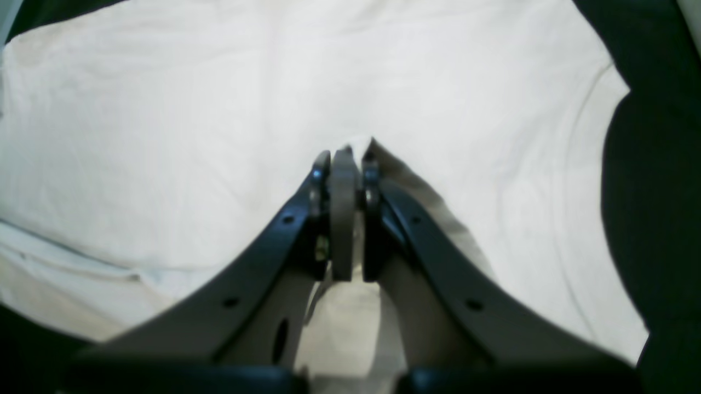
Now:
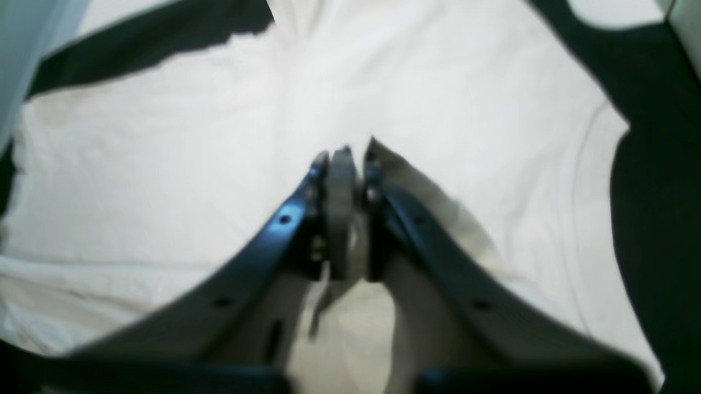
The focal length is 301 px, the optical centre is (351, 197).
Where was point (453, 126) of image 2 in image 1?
[454, 82]
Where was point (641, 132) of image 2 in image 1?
[638, 96]
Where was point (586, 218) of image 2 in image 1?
[575, 180]
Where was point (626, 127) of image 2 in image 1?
[627, 90]
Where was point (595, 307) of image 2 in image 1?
[573, 264]
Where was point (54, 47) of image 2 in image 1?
out of view
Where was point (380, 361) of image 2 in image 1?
[368, 309]
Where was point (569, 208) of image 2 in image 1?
[561, 170]
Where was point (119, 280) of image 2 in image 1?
[108, 228]
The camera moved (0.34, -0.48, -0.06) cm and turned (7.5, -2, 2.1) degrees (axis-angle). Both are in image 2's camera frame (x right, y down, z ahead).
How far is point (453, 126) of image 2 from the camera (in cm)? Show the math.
Same point in image 1: (454, 82)
Lens distortion: small
Corrected for the turn = (454, 82) rotated by (-7.5, 2, -2.1) degrees = (458, 120)
Parallax in y = 120 − 126 = -6 px, too small to triangulate
Estimated depth ≈ 24.0 cm
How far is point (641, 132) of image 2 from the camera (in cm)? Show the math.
Same point in image 1: (638, 96)
Lens distortion: small
Corrected for the turn = (638, 96) rotated by (-7.5, 2, -2.1) degrees = (644, 125)
Parallax in y = 125 − 132 = -7 px, too small to triangulate
Estimated depth ≈ 19.6 cm
